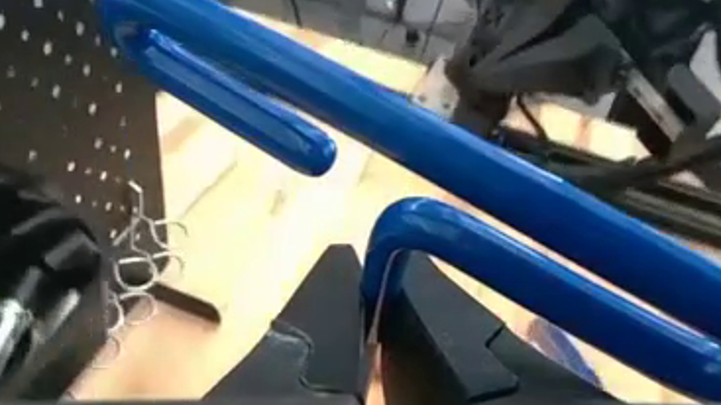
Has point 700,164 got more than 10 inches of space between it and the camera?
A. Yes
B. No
A.
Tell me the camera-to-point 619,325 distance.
3 inches
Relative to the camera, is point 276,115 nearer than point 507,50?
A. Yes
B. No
A.
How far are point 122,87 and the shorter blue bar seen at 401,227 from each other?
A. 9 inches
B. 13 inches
B.
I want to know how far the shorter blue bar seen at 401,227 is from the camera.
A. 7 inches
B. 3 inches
B.
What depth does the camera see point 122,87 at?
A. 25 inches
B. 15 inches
B.
